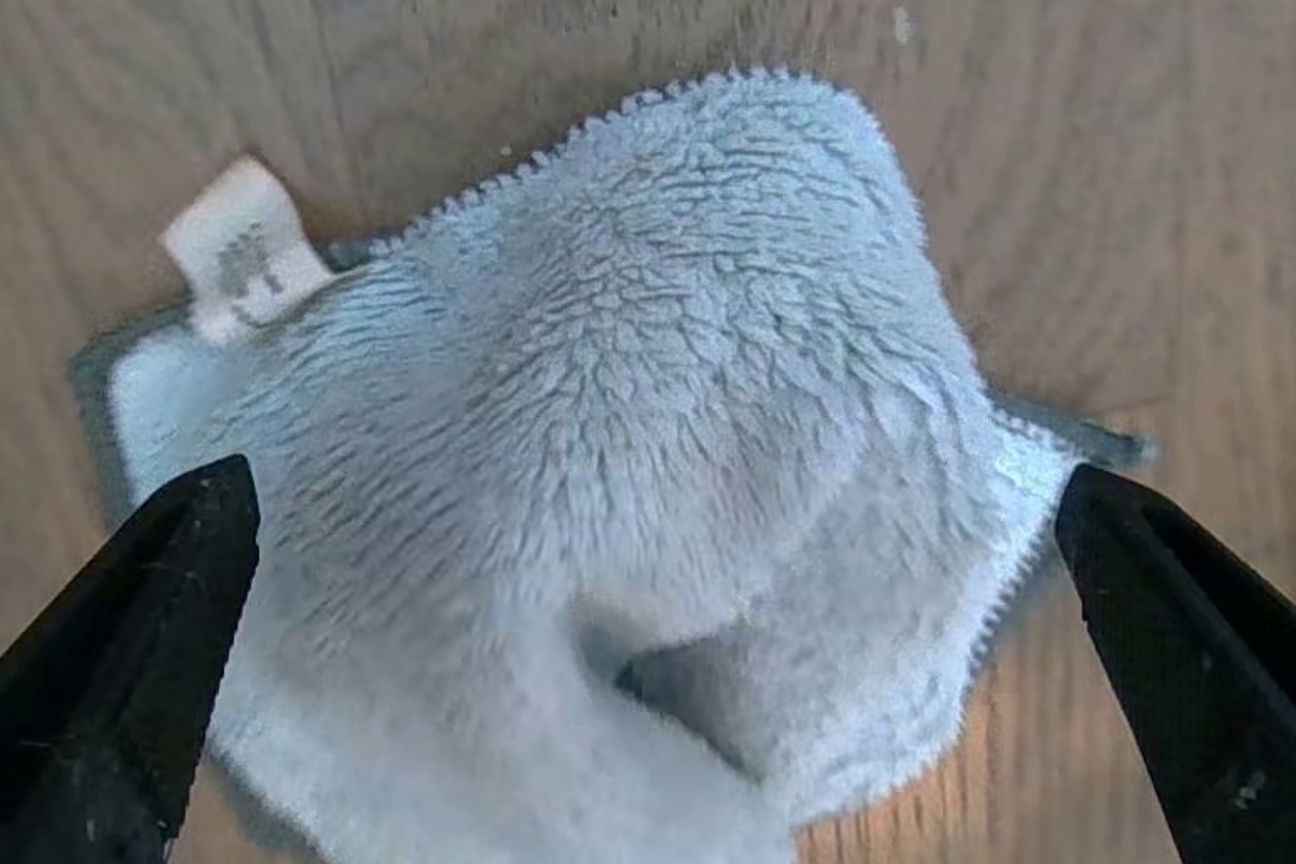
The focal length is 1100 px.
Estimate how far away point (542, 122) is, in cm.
15.4
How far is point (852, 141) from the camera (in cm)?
14.7
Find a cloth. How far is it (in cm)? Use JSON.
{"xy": [602, 490], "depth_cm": 13.7}
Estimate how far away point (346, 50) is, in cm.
14.8
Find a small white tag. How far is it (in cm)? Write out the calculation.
Location: (244, 249)
Opposite edges: (202, 193), (274, 316)
Size in the image = √((274 - 202)² + (316 - 193)²) = 143 px
Physical size ≈ 1.9 cm
Depth = focal length · physical size / size in the image = 1100 · 1.9 / 143 = 14.6 cm
